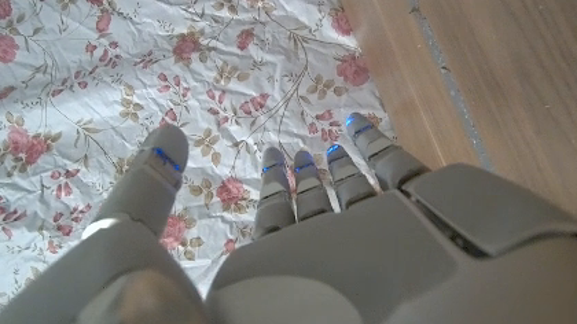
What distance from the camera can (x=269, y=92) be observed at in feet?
1.823

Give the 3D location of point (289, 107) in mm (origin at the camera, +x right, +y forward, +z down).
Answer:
(3, 546, -91)

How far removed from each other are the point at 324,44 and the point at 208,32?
0.231 metres

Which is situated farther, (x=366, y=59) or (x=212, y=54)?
(x=212, y=54)

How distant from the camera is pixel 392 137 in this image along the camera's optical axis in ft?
1.758

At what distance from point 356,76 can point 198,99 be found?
0.294 metres

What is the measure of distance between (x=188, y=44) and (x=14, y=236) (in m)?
0.445

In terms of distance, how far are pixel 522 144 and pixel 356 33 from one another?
1.257 feet

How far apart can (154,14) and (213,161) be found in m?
0.312

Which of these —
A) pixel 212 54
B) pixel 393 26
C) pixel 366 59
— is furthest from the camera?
pixel 212 54

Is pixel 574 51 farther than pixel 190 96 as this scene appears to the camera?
No

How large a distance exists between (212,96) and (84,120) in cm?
26.3

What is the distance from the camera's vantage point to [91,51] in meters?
0.641

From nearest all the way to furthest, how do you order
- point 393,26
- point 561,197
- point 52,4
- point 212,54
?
point 561,197
point 393,26
point 212,54
point 52,4

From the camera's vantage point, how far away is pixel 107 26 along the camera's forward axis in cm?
63.7

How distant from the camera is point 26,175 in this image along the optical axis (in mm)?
614

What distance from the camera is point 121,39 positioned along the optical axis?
63.2 cm

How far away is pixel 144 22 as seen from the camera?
62.5 cm

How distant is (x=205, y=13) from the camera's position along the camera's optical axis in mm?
606

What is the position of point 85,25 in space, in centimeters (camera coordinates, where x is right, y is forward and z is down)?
(-41.8, 64.5, -26.3)

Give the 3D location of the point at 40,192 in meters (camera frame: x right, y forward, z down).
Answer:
(-0.458, 0.600, 0.050)

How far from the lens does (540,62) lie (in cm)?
16.2

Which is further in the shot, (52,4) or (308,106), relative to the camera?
(52,4)
